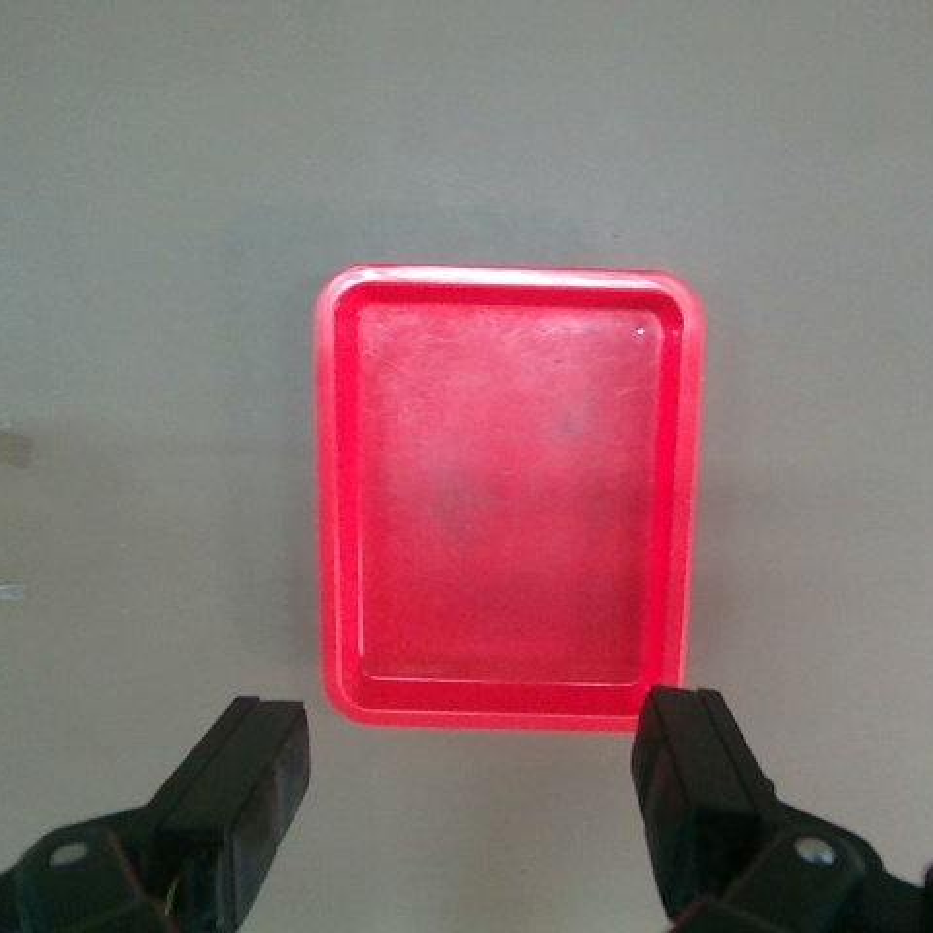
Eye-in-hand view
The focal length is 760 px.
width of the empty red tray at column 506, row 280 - 265 millimetres
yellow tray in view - no
